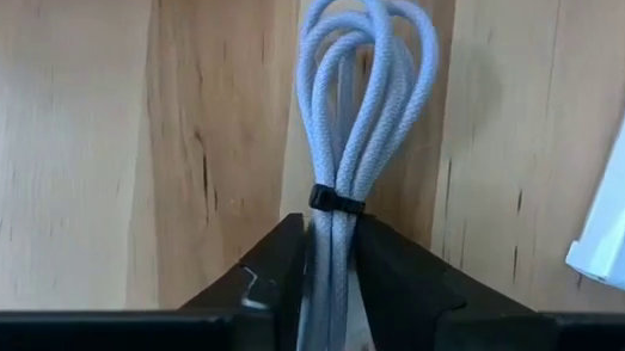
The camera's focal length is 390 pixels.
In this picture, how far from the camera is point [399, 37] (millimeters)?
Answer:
102 mm.
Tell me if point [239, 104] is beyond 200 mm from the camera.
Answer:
No.
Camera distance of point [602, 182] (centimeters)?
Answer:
9.8 cm.
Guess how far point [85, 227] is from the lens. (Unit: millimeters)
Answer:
107 mm.
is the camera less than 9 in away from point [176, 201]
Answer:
Yes.
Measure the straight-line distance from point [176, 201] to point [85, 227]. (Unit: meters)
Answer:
0.028 m.
